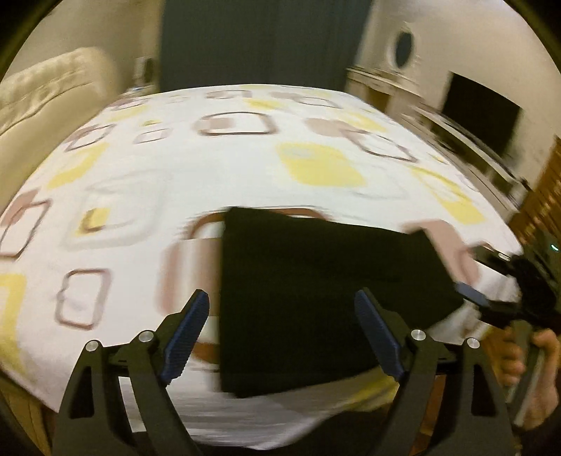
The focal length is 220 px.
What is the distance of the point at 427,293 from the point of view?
225 millimetres

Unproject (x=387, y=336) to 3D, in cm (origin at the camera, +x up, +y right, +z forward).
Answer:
(-4.2, 4.3, 7.3)

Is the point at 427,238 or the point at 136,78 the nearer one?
the point at 427,238

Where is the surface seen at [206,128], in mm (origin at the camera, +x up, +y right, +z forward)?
(336, -243, 594)

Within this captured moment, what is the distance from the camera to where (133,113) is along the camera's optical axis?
0.77 meters

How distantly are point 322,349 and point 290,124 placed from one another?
27.03 inches

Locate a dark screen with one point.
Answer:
[476,119]

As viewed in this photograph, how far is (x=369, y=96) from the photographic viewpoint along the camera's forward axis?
2167 mm

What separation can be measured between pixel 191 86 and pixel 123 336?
3.01m

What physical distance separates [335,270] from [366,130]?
72.8 centimetres

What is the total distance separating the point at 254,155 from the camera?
479 mm

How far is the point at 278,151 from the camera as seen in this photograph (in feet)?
1.66

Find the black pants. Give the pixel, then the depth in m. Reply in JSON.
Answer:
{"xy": [315, 290], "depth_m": 0.205}

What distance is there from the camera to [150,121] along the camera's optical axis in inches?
25.94

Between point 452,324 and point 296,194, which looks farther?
point 296,194

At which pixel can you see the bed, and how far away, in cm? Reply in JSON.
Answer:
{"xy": [217, 169], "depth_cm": 42.7}

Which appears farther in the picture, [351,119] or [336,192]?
[351,119]

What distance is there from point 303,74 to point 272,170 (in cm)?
284.3

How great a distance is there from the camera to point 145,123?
64.1cm

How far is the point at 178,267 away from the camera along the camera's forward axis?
260 mm
